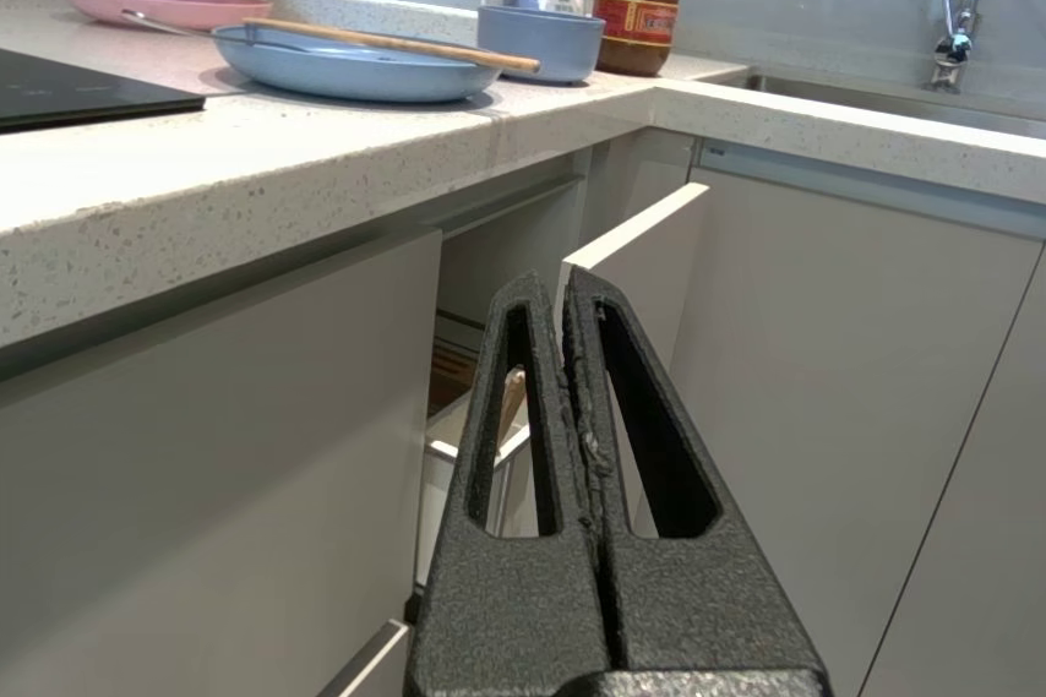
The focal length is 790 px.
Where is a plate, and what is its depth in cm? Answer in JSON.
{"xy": [346, 71], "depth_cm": 47.5}
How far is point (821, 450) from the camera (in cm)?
82.4
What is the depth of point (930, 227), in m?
0.709
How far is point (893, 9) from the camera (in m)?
1.109
